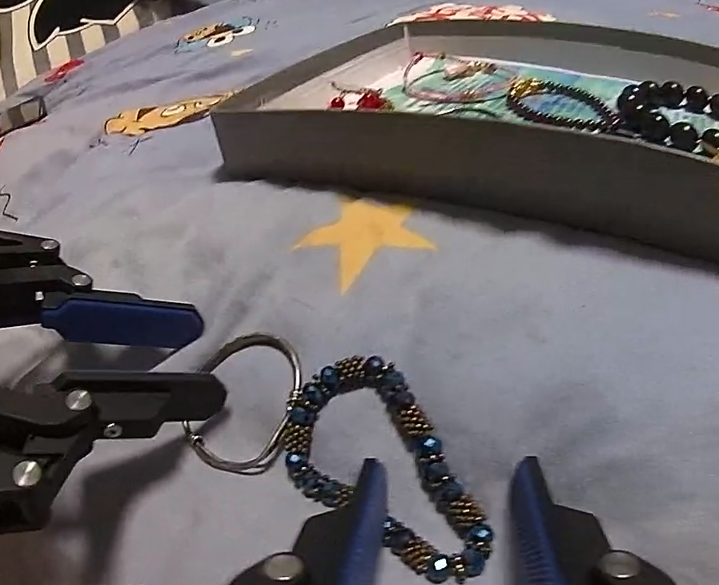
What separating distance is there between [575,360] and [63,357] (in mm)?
198

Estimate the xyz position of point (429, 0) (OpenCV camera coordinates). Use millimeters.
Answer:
(69, -363, 529)

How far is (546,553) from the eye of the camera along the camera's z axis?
7.4cm

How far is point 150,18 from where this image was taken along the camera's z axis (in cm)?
80.4

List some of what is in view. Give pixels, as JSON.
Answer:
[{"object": "metal ring", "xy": [248, 403]}]

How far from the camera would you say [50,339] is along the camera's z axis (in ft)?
0.637

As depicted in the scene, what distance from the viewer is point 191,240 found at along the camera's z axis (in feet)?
0.673

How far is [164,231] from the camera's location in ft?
0.706

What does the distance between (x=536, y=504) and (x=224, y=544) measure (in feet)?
0.291

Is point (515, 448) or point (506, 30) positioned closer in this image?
point (515, 448)

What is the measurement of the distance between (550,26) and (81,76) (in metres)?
0.645

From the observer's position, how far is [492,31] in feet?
0.974

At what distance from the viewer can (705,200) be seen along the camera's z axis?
4.54 inches

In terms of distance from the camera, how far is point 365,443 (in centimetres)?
13.1

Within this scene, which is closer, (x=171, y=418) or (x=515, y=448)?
(x=515, y=448)

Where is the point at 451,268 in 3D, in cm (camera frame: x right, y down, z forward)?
(2.9, -0.8, 15.4)

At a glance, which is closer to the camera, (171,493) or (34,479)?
(34,479)
